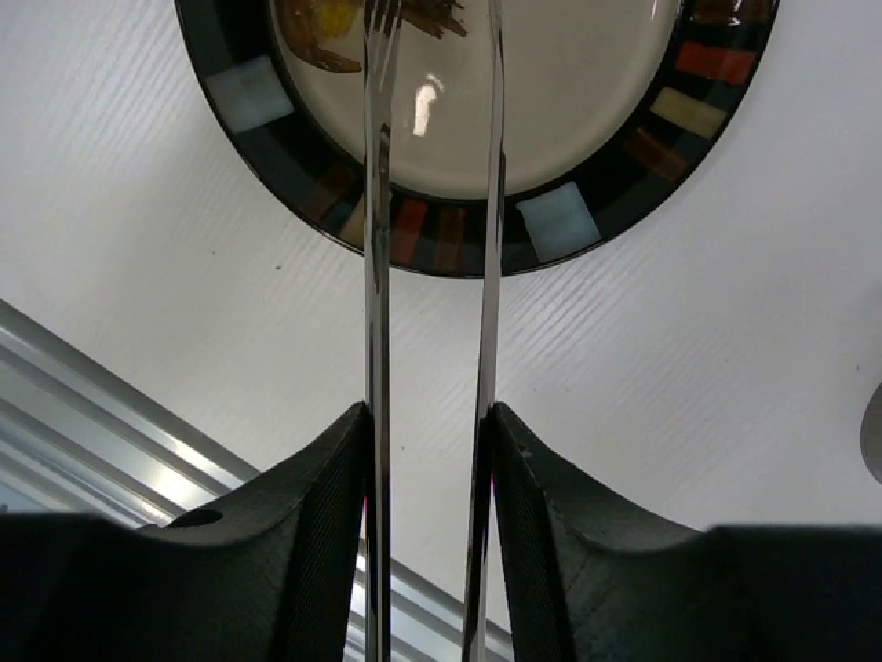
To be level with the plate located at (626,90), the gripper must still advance 13.6 cm.
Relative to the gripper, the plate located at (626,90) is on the right.
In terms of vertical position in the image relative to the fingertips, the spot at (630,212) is further up.
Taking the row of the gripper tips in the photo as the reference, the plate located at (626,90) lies above it.
